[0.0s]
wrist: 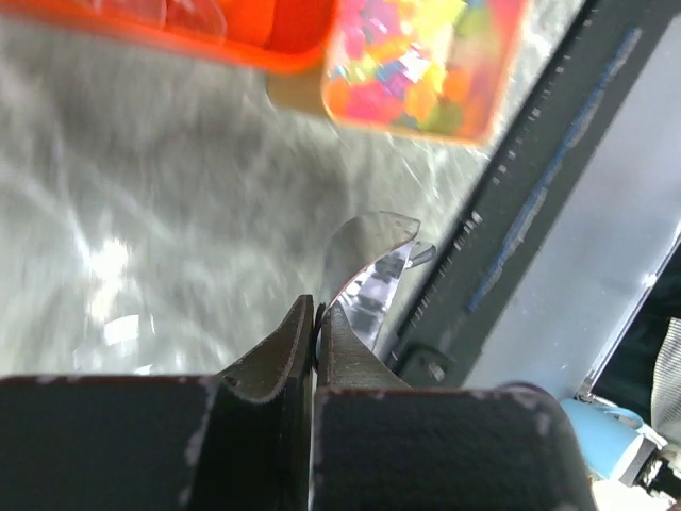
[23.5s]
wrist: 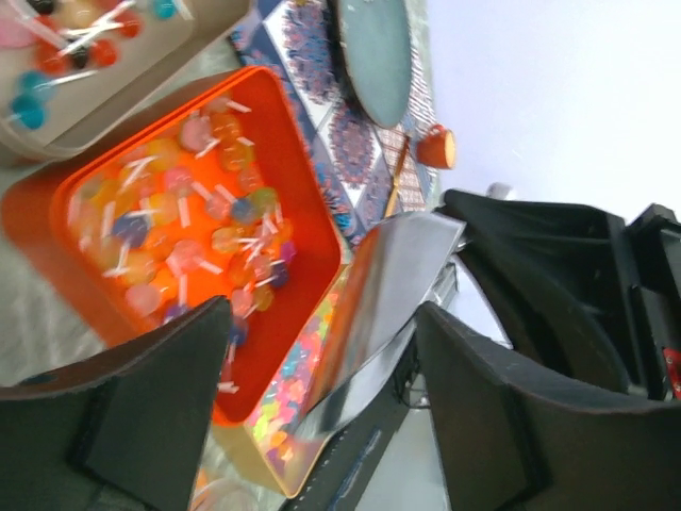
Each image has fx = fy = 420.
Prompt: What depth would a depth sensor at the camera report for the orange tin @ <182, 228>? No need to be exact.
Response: The orange tin @ <182, 228> is at a depth of 11 in.

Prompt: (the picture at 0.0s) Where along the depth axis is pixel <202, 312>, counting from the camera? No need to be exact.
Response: The estimated depth of pixel <202, 312> from the camera is 9 in.

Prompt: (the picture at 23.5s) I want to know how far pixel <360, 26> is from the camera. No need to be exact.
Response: From where the picture was taken, pixel <360, 26> is about 20 in away.

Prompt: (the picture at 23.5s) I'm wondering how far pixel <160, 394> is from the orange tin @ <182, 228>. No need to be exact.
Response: The segment joining the orange tin @ <182, 228> and pixel <160, 394> has a length of 8 in.

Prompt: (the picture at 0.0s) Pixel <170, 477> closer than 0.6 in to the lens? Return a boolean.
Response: false

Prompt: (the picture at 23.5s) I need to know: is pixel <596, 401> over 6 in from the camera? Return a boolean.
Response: false

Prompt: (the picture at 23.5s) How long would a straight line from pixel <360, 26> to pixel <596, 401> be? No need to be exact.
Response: Between pixel <360, 26> and pixel <596, 401>, the distance is 21 in.

